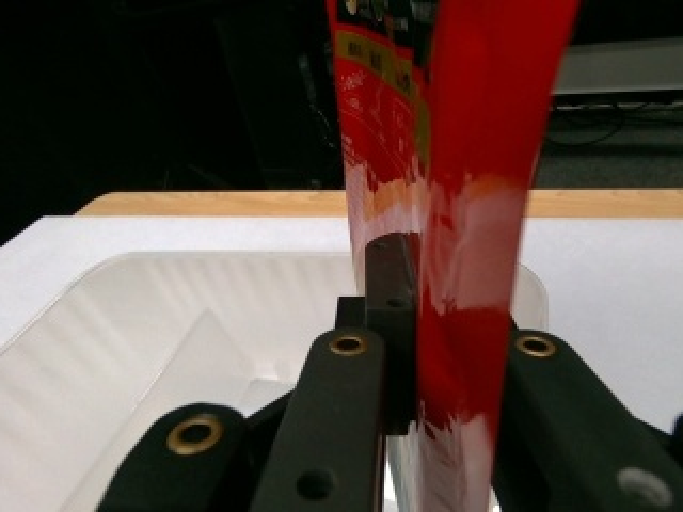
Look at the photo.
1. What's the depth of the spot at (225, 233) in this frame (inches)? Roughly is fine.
17
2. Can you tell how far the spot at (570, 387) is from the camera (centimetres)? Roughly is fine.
6
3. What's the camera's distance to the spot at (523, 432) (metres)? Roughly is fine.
0.06
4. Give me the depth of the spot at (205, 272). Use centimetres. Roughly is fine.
25
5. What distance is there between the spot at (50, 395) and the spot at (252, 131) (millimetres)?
1381
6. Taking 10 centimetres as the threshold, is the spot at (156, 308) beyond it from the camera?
yes
